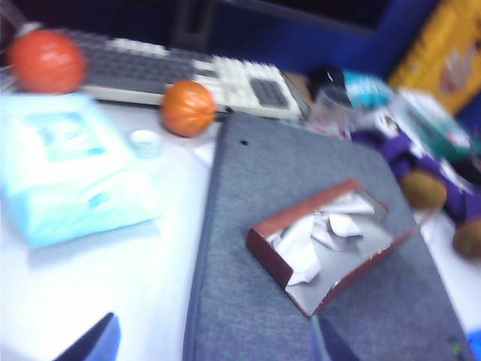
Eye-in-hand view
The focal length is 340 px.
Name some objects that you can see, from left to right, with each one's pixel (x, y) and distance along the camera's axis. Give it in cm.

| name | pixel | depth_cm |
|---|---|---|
| light blue tissue pack | [68, 174] | 31.7 |
| computer keyboard | [123, 70] | 50.4 |
| white bottle cap | [144, 143] | 43.1 |
| orange fruit | [188, 108] | 45.8 |
| crumpled white paper | [332, 225] | 37.0 |
| clear plastic cup | [333, 114] | 56.5 |
| open brown cardboard box | [339, 269] | 34.7 |
| gray fabric laptop sleeve | [400, 309] | 33.3 |
| yellow package | [444, 60] | 75.8 |

